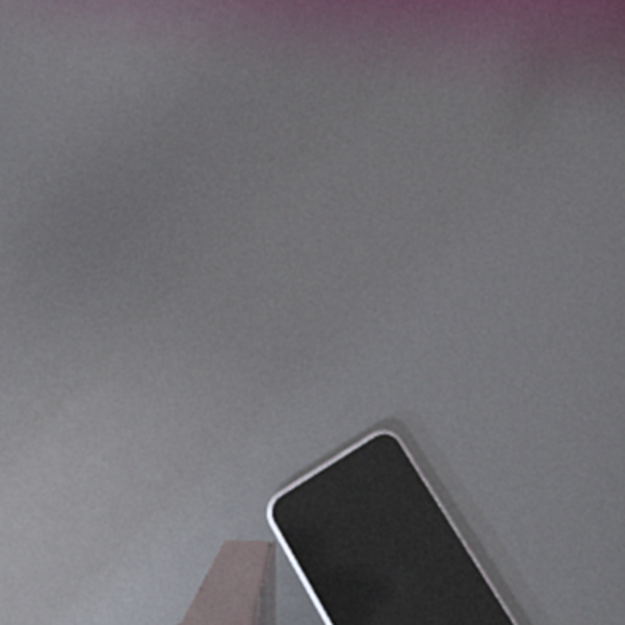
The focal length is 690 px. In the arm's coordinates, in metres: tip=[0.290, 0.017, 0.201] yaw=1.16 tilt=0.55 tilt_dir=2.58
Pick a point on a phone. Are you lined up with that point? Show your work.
Phone: at (396, 570)
Where the gripper would land: (374, 562)
Gap right in the picture: about 0.009 m
Gap up in the picture: about -0.003 m
Picture right, in the arm's axes = (cos(yaw), sin(yaw)) = (cos(1.16), sin(1.16)) = (0.399, 0.917)
Picture up, in the arm's axes = (-sin(yaw), cos(yaw)) = (-0.917, 0.399)
Move = gap right * picture right + gap up * picture up = 0.009 * (0.399, 0.917) + (-0.003) * (-0.917, 0.399) = (0.006, 0.007) m
New position = tip + move = (0.290, 0.017) + (0.006, 0.007) = (0.296, 0.024) m
Length of the move = sqrt(0.006^2 + 0.007^2) = 0.009 m
Lined up (within 0.02 m)? 0.009 < 0.02, so yes
